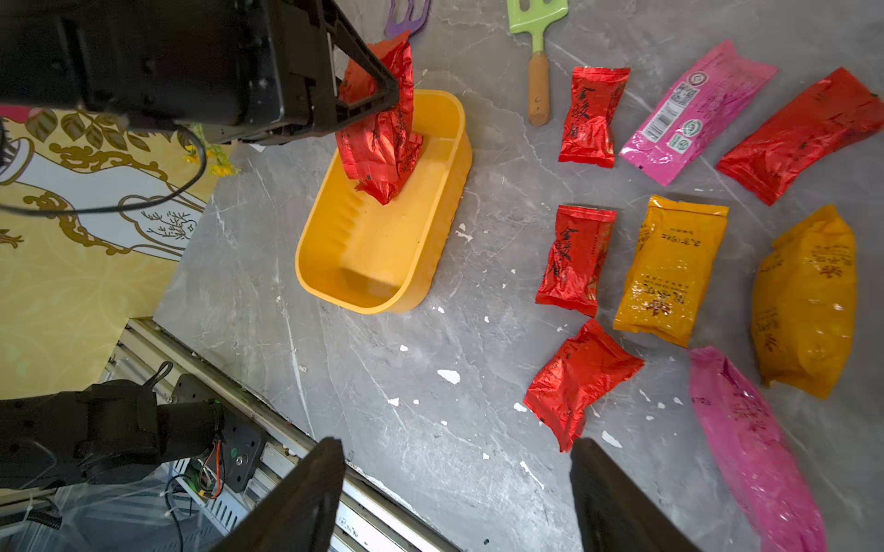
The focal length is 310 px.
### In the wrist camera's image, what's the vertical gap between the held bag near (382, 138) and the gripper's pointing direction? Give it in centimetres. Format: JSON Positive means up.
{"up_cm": 7.1}

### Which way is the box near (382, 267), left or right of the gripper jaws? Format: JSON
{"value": "left"}

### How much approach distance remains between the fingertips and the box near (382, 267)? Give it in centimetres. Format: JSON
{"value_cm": 29.1}

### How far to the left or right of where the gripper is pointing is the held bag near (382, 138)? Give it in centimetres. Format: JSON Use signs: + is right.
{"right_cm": -5.1}

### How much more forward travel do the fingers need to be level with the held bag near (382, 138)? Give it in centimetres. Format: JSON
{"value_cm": 18.5}

